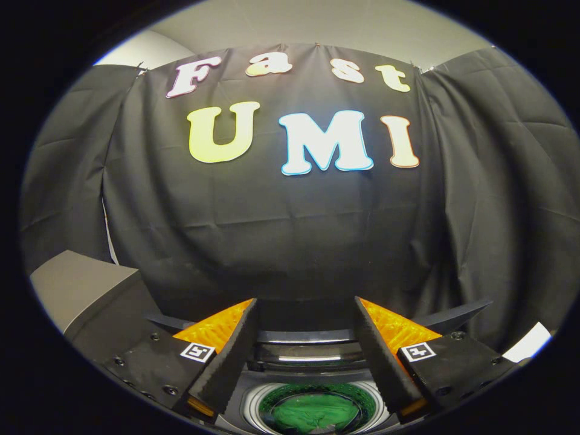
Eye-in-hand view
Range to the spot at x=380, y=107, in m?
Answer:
0.731
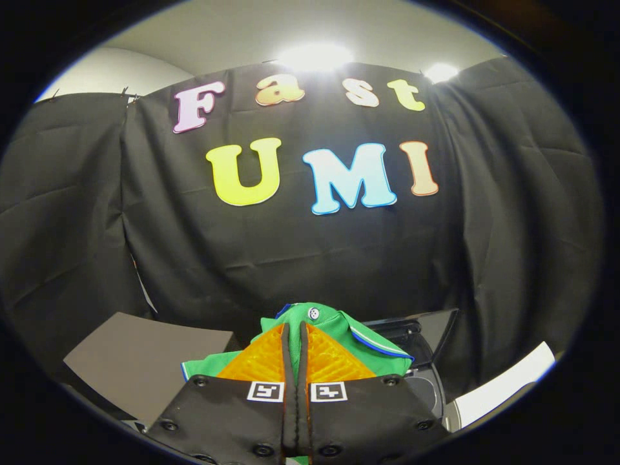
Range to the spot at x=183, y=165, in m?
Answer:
0.781
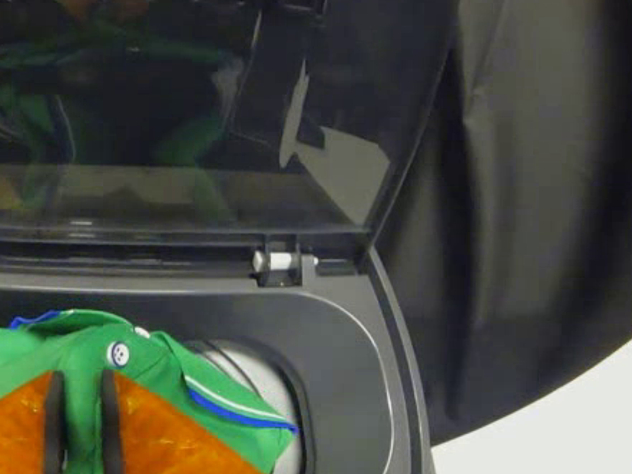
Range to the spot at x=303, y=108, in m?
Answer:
0.232
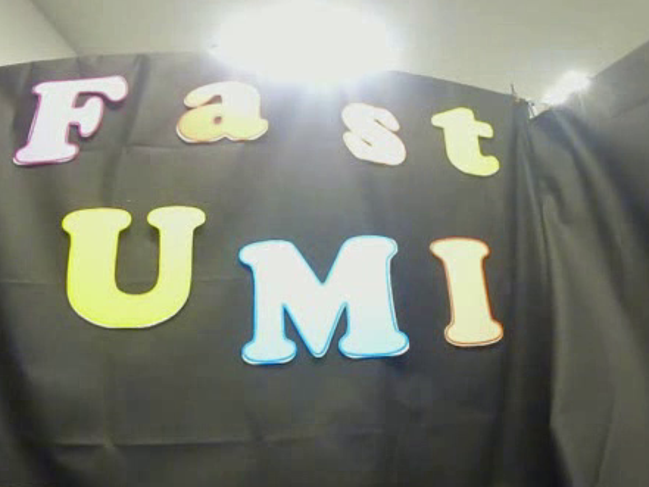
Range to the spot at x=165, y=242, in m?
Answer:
1.077
